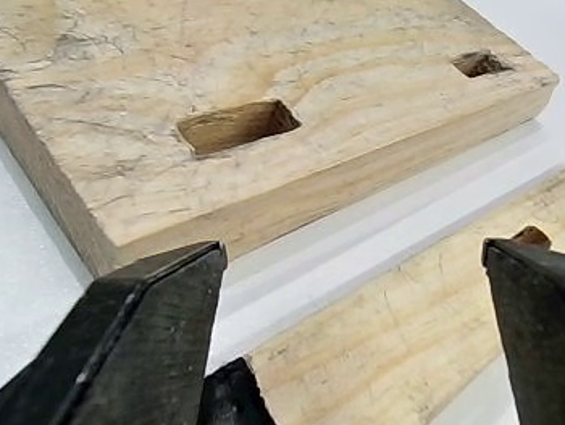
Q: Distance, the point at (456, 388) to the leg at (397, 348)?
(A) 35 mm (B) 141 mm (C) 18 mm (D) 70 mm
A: C
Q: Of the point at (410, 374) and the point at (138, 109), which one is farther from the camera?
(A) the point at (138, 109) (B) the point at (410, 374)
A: A
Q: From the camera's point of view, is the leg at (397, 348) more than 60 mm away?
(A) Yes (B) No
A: A
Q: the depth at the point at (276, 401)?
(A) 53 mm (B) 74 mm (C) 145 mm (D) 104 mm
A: D
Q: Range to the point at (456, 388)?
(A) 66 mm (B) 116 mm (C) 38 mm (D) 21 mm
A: B
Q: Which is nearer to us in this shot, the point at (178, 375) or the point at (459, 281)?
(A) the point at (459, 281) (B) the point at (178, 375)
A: B
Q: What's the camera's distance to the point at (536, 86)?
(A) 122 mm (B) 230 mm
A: B
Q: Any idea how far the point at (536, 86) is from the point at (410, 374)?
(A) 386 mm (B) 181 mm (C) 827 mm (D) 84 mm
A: B
